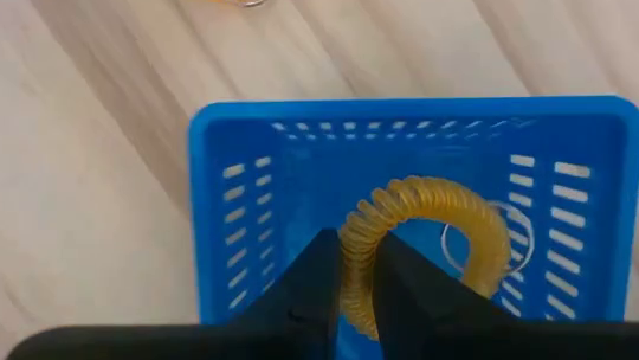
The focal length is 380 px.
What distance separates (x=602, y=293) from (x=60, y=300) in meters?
0.208

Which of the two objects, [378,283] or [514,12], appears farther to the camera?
[514,12]

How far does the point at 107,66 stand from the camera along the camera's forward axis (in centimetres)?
15.5

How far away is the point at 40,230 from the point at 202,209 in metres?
0.117

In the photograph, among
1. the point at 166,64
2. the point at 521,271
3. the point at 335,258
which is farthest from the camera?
the point at 166,64

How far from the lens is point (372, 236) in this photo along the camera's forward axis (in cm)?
9.8

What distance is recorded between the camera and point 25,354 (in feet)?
0.112

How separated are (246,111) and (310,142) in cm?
5.5

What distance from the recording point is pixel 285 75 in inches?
5.86

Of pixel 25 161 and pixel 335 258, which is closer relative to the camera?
pixel 335 258

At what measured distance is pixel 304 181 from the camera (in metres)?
0.153

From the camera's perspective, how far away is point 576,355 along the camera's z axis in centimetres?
3.5

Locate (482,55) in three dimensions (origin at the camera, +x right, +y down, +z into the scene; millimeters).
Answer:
(60, -46, 141)

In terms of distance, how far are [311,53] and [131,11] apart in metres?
0.074

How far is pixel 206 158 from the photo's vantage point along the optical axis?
0.100 meters

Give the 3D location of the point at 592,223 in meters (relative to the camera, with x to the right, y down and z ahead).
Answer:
(0.072, 0.011, 0.100)

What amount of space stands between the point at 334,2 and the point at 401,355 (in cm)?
12.2

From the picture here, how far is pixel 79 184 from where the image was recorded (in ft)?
0.540

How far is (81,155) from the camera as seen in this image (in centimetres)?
16.2

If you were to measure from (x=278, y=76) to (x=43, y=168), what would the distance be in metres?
0.111

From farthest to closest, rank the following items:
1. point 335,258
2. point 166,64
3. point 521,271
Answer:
1. point 166,64
2. point 521,271
3. point 335,258

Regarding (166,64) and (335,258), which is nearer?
(335,258)

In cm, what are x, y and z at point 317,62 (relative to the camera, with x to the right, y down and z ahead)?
(-0.1, -4.5, 14.7)
